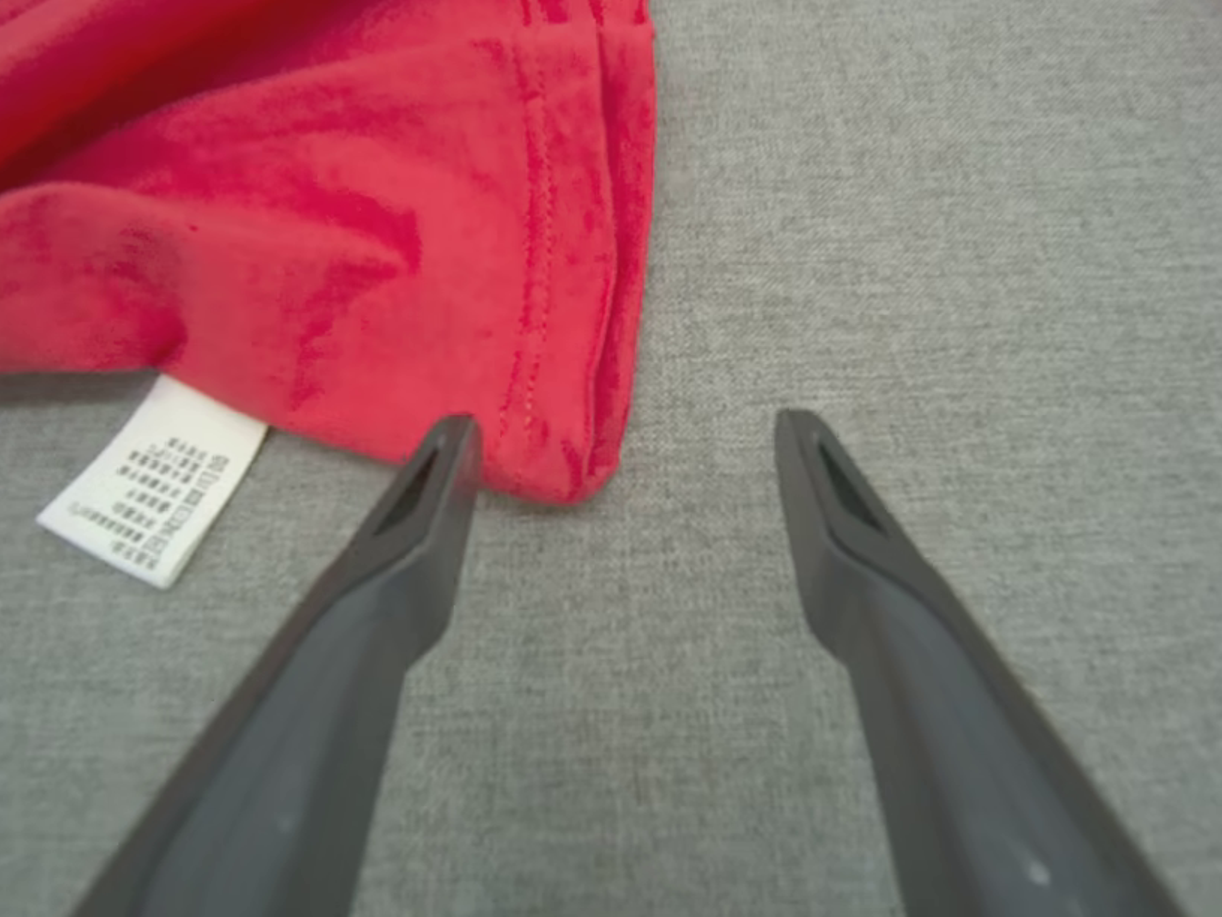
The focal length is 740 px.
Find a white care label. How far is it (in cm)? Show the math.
Position in the image: (153, 478)
Endpoints: (99, 559), (207, 395)
Apparent size = sqrt((207 - 99)^2 + (559 - 395)^2) = 196 px
Actual size ≈ 3.1 cm
Distance from the camera = focal length * actual size / apparent size = 740 * 3.1 / 196 = 11.7 cm
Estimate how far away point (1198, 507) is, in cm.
11.0
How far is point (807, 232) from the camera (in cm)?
13.9
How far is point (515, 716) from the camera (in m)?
0.10
